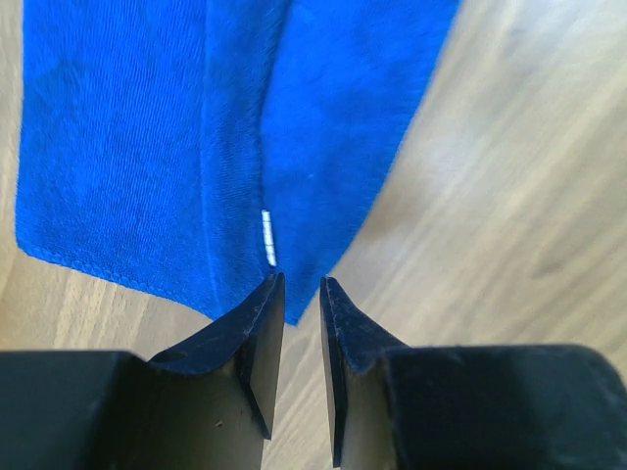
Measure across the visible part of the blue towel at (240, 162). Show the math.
True span ≈ 16.1 cm
Edges: (20, 162), (391, 162)
Span in pixels = 391 - 20 = 371 px
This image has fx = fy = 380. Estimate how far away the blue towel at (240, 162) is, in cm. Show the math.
Distance from the camera = focal length * true span / span in pixels = 380 * 16.1 / 371 = 16.5 cm
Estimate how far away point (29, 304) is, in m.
0.208
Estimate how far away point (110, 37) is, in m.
0.143
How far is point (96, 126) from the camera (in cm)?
15.8
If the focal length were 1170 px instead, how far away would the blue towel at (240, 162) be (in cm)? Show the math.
Distance from the camera = focal length * true span / span in pixels = 1170 * 16.1 / 371 = 50.8 cm
